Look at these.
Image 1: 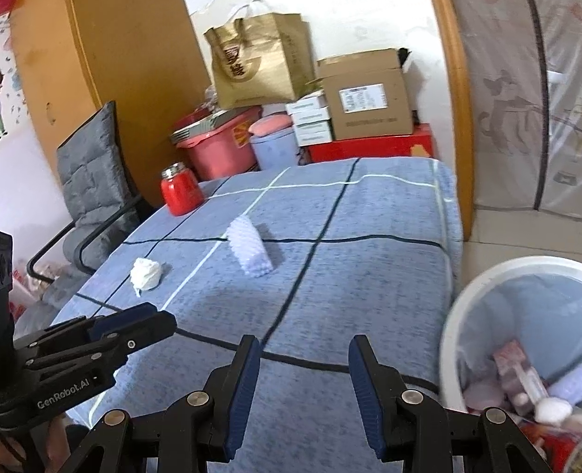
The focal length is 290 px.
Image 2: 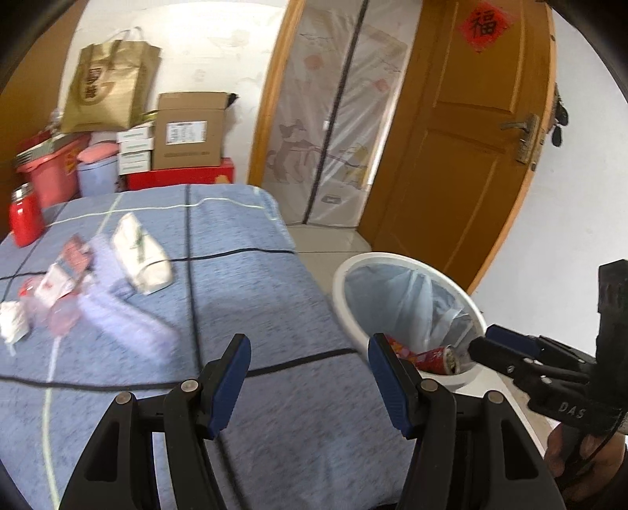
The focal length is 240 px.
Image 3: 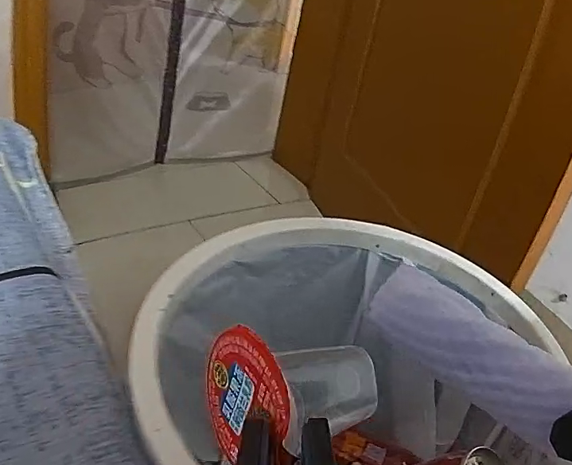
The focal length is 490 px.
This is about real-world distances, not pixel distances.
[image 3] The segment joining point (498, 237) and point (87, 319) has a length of 26.7 inches.
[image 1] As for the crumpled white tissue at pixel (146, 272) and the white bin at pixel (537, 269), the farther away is the crumpled white tissue.
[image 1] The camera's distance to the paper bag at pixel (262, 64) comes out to 29.8 inches.
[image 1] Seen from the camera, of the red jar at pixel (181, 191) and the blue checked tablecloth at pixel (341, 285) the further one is the red jar.
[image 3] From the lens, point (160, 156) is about 56.8 inches away.
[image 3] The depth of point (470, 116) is 31.5 inches.
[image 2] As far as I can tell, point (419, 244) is 39.7 inches from the camera.
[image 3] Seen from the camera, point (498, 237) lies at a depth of 29.3 inches.
